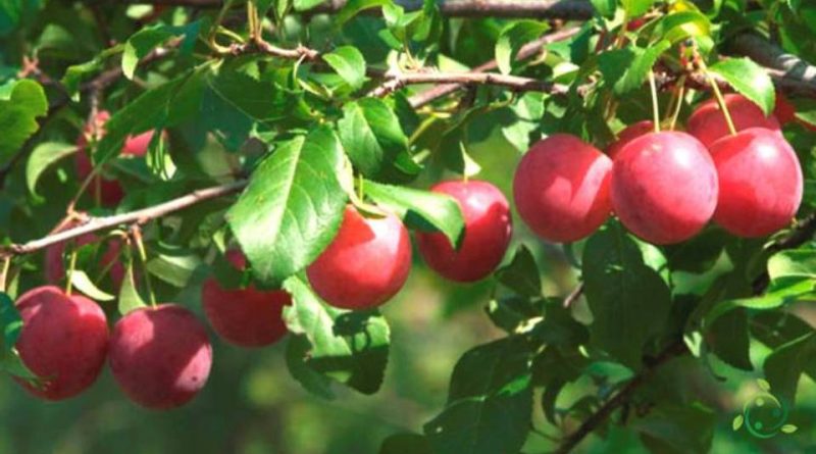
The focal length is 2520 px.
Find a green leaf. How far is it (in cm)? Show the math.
Location: (290, 206)
Edges: (257, 280), (326, 127)
Apparent size = √((326 - 257)² + (280 - 127)²) = 168 px
Actual size ≈ 4.4 cm
Depth = focal length · actual size / apparent size = 2520 · 4.4 / 168 = 66.0 cm
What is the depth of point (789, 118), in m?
0.741
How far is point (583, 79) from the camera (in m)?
0.709
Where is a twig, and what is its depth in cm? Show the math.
Location: (465, 81)
Edges: (371, 91), (567, 89)
Apparent size = √((567 - 371)² + (91 - 89)²) = 196 px
Actual size ≈ 5.5 cm
Depth = focal length · actual size / apparent size = 2520 · 5.5 / 196 = 70.7 cm
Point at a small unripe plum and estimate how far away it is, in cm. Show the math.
Location: (61, 341)
Edges: (52, 286), (68, 397)
Apparent size = √((68 - 52)² + (397 - 286)²) = 112 px
Actual size ≈ 3.4 cm
Depth = focal length · actual size / apparent size = 2520 · 3.4 / 112 = 76.5 cm
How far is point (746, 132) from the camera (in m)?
0.688
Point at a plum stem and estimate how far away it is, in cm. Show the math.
Location: (144, 262)
Edges: (135, 224), (154, 307)
Apparent size = √((154 - 135)² + (307 - 224)²) = 85 px
Actual size ≈ 2.5 cm
Depth = focal length · actual size / apparent size = 2520 · 2.5 / 85 = 74.1 cm
